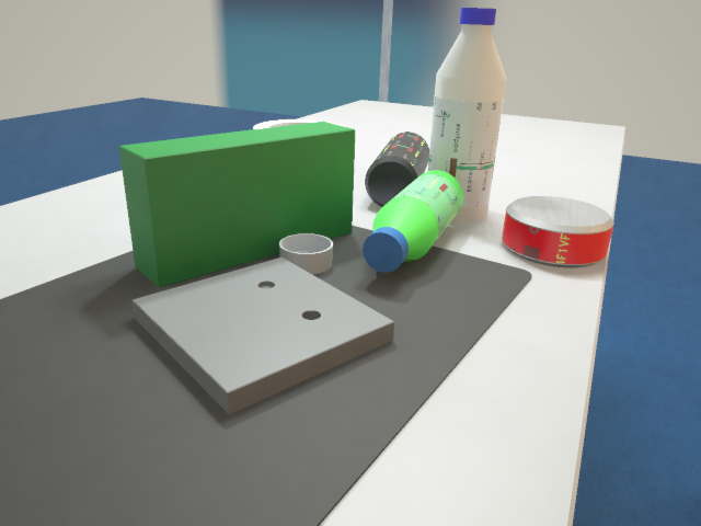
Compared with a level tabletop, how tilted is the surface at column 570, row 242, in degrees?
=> 90 degrees
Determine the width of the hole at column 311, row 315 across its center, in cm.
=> 1 cm
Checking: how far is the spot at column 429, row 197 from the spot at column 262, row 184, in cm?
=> 13 cm
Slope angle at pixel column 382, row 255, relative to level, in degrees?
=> 90 degrees
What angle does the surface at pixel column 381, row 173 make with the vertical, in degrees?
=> 0 degrees
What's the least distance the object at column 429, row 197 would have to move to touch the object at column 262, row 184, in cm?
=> 3 cm
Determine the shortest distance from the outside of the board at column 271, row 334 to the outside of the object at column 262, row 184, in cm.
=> 3 cm
